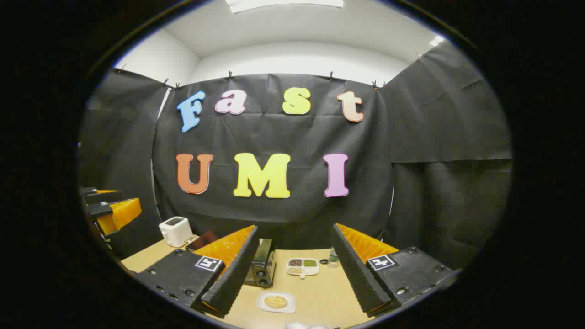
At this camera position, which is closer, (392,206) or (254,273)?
(254,273)

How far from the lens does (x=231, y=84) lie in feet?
2.884

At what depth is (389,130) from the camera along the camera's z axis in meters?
0.883

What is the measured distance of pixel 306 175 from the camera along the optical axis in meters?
0.893

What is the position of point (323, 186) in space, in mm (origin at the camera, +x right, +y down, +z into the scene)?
(188, 134, 880)

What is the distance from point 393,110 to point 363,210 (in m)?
0.859

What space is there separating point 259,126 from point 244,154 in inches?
9.15

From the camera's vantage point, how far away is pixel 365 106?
3.092ft

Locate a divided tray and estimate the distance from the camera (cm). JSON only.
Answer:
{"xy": [302, 267], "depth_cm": 57.0}

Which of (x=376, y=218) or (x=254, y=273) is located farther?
(x=376, y=218)

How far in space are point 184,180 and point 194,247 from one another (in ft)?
1.962

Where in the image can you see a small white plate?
[276,302]

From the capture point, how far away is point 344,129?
3.049 feet

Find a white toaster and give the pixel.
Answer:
[175,231]

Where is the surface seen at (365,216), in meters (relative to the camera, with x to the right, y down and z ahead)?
(0.501, 0.383, 0.865)

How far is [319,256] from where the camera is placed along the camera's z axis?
2.238 ft

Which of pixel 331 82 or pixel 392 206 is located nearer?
pixel 392 206

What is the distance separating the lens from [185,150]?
0.832 m

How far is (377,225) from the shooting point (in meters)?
0.852

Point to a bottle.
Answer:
[333,257]

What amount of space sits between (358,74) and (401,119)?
702 mm
